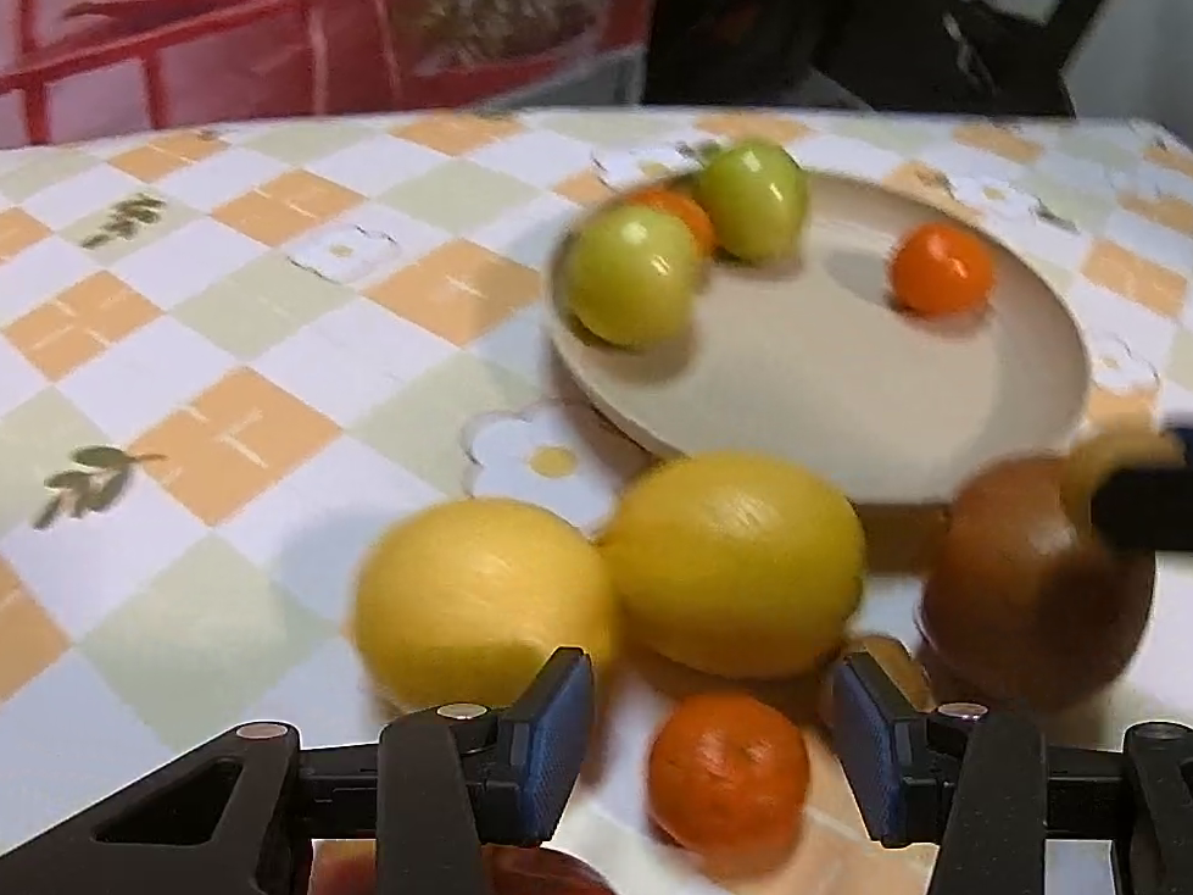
Q1. If the camera's view of one object were obstructed by the other after lining them up, which would be getting obstructed, the green fruit near column 750, row 184 or the lemon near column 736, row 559?
A1. the green fruit

Q2. Would a gripper nudging the beige plate near column 797, row 361 straight to the image's vertical midline push it left or right?
A2. left

Q3. Measuring distance in pixels from the image's bottom edge, which of the lemon or the green fruit near column 750, row 184 is farther?
A3. the green fruit

